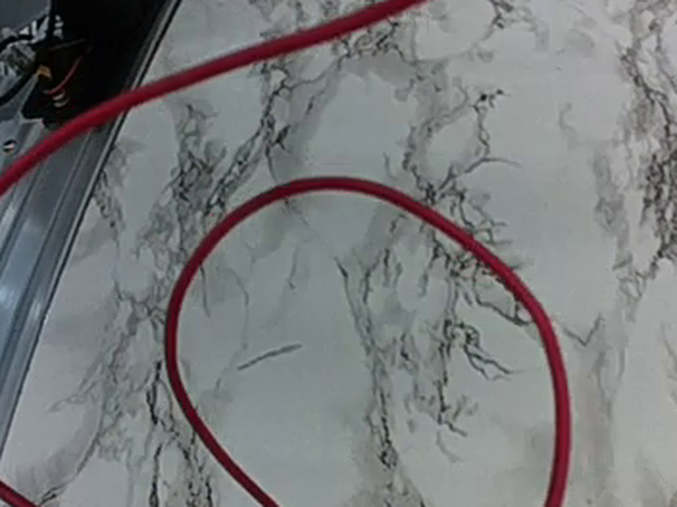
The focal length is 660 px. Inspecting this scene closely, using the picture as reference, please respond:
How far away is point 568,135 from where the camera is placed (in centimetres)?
33.1

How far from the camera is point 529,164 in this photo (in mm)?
323

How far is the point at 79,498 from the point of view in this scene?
25.4cm

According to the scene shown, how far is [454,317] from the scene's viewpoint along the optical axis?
280 millimetres

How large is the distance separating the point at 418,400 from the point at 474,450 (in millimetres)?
31

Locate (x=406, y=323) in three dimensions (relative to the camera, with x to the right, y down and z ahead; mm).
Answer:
(29, 30, 282)

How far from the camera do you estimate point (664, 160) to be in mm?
313

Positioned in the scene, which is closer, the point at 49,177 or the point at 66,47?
the point at 49,177

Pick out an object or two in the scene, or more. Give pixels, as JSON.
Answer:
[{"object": "looped cable", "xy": [374, 183]}]

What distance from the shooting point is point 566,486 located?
230mm

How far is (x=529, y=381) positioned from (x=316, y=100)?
20.2 cm

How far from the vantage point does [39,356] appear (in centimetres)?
30.0

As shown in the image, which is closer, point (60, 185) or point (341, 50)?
point (60, 185)

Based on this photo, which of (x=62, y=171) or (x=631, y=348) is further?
(x=62, y=171)

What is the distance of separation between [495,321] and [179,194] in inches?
6.97

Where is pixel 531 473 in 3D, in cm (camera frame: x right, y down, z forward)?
(7.3, 8.3, 23.5)

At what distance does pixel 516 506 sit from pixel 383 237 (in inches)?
5.40

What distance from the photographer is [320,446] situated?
0.255 m
